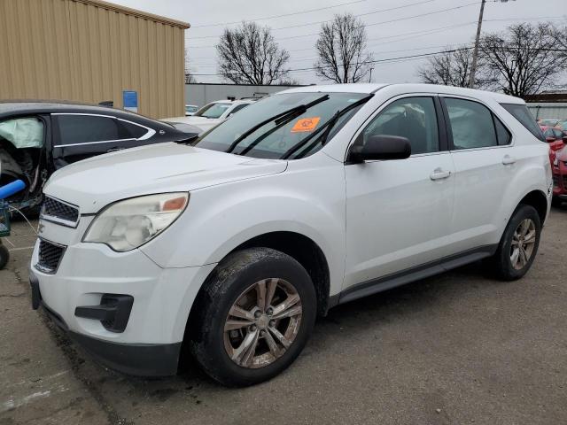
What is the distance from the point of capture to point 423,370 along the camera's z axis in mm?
2963

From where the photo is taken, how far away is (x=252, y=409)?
2.54 m

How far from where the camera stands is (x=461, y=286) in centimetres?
445

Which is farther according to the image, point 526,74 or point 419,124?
point 526,74

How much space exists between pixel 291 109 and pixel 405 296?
73.6 inches

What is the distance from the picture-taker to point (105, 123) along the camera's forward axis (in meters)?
6.06

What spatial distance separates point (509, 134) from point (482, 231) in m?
0.96

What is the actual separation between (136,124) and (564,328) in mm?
5130

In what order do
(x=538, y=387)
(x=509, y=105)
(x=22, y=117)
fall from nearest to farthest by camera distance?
(x=538, y=387) → (x=509, y=105) → (x=22, y=117)

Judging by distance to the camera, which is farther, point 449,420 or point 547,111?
point 547,111

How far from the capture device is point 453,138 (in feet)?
12.4

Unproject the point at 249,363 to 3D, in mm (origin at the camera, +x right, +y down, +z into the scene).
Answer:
(-186, 824, 2666)

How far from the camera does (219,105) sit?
13734mm

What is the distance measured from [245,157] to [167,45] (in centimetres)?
916

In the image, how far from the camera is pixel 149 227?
91.4 inches

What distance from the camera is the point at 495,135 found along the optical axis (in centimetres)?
419

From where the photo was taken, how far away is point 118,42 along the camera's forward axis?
10.2 m

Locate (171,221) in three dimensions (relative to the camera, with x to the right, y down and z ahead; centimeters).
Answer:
(-53, 4, 232)

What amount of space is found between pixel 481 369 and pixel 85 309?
7.56ft

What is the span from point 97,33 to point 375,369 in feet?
30.7

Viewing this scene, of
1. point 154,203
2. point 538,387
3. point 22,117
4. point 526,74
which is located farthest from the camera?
point 526,74

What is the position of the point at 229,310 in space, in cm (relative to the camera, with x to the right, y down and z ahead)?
(-28, 50, 249)

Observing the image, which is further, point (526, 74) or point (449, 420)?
point (526, 74)
